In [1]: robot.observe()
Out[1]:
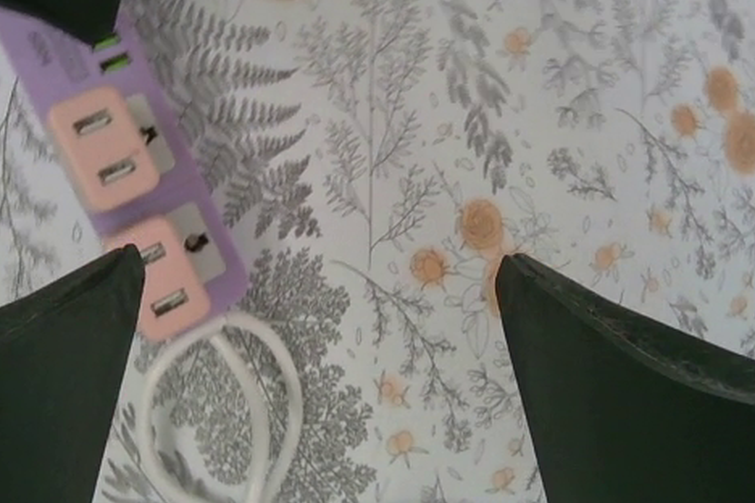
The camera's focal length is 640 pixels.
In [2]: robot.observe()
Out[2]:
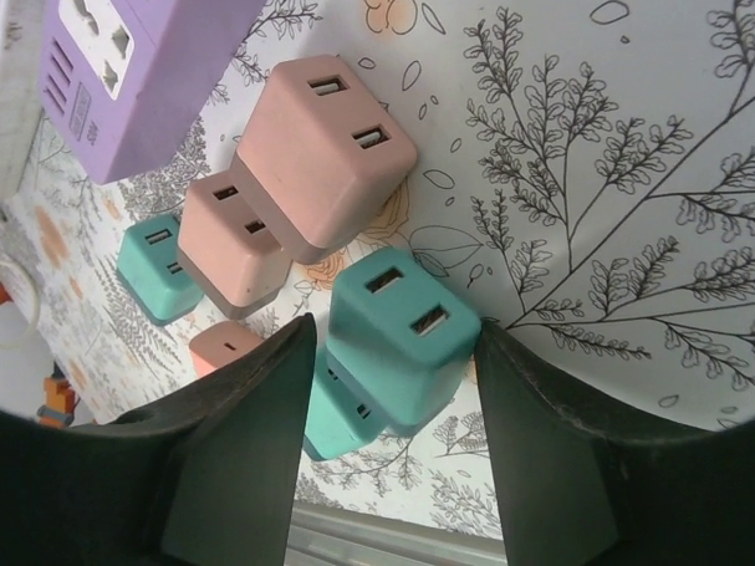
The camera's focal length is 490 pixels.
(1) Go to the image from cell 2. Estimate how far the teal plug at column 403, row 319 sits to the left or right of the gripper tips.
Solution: Right 3 mm.
